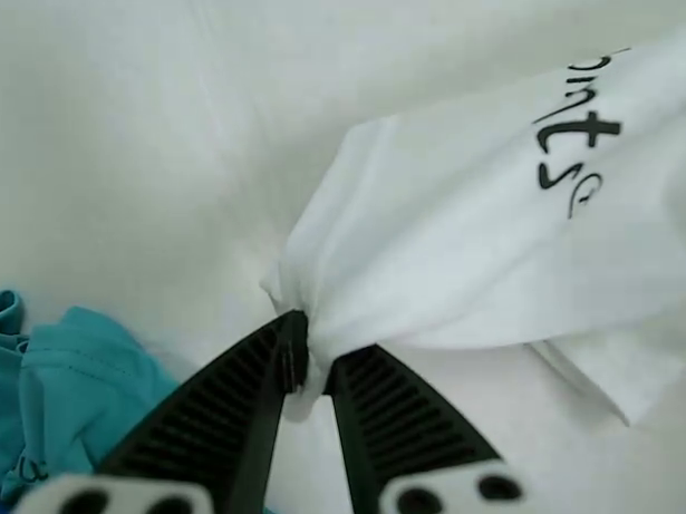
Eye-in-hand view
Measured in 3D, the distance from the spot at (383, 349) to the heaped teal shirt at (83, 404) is 5.4 in.
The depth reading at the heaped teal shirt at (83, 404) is 7.6 in.
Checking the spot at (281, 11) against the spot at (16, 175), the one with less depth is the spot at (281, 11).
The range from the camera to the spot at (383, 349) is 4.7 in.
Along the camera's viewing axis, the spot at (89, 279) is 9.0 in out.
